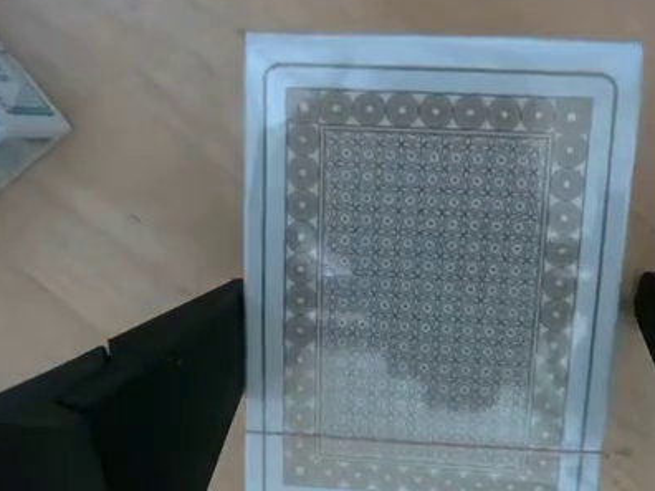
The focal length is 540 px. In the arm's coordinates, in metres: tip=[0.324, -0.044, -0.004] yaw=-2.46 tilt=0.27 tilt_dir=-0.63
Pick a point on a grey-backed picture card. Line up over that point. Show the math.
Grey-backed picture card: at (442, 151)
Going straight down, the gripper lands at: (445, 292)
Gap right in the image ≈ -0.001 m
Gap up in the image ≈ 0.029 m
Image right, in the arm's axes = (cos(yaw), sin(yaw)) = (cos(-2.46), sin(-2.46)) = (-0.777, -0.630)
Image up, in the arm's axes = (-sin(yaw), cos(yaw)) = (0.630, -0.777)
Move = gap right × image right + gap up × image up = -0.001 × (-0.777, -0.630) + 0.029 × (0.630, -0.777) = (0.019, -0.022) m
Target = tip + move = (0.324, -0.044) + (0.019, -0.022) = (0.343, -0.066) m
Length of the move = √(0.019² + (-0.022)²) = 0.029 m
Lined up before moving (within 0.02 m)? 0.029 ≥ 0.02, so no
